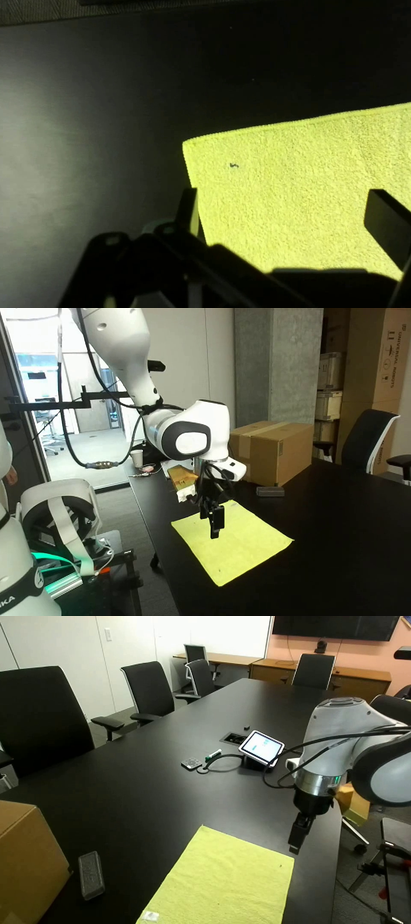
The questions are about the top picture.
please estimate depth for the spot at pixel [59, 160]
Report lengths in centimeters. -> Approximately 31.0 cm.
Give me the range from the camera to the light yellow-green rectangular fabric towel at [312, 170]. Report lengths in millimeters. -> Somewhere near 309 mm.
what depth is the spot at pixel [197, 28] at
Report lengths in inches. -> 11.0 in from the camera.
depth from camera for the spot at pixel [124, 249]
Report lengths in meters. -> Close to 0.105 m.
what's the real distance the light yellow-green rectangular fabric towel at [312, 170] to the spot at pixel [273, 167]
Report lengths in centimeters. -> Best guess: 3.9 cm.
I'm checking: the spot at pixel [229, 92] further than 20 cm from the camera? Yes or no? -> Yes.
